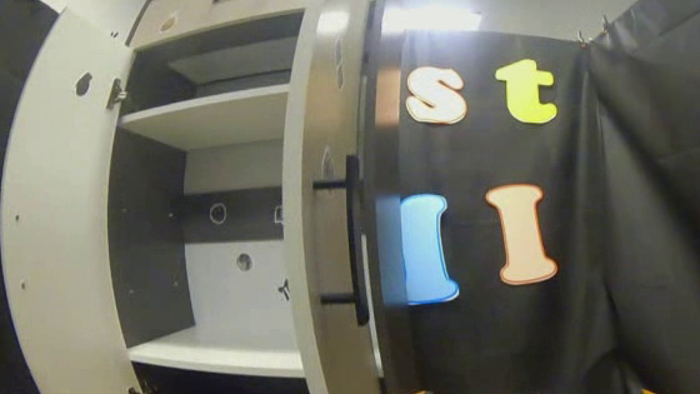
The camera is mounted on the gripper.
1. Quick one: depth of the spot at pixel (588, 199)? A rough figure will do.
1051 mm.
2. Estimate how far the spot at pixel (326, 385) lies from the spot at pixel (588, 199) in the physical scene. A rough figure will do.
1084 mm.
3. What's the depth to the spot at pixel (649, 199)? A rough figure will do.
818 mm.
